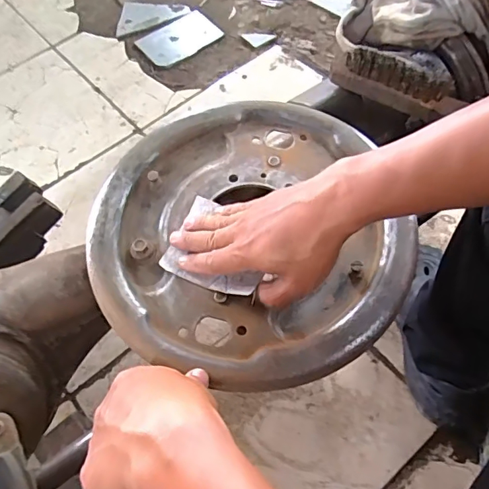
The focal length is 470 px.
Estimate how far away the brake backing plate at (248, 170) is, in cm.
44.4
